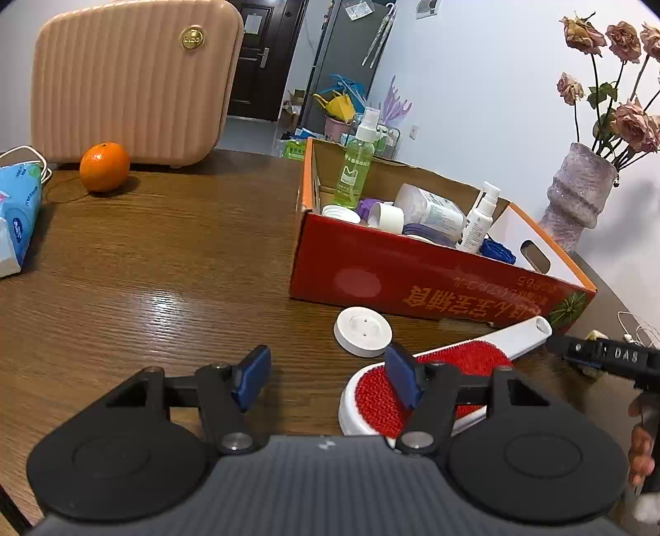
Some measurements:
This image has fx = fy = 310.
### Depth of pixel <186, 257> from the viewer?
Roughly 23.3 centimetres

### Work out whether pixel <187, 38> or pixel <261, 108> is the more distant one.
Pixel <261, 108>

### Pixel <364, 57> or pixel <148, 144>, farther from camera?
Pixel <364, 57>

### Give the depth of pixel <108, 233> relative to the camera.
Roughly 22.7 centimetres

### what depth is pixel <331, 114> at
Roughly 237.0 centimetres

### dist pixel <108, 233> to pixel <148, 144>?
Roughly 15.6 centimetres

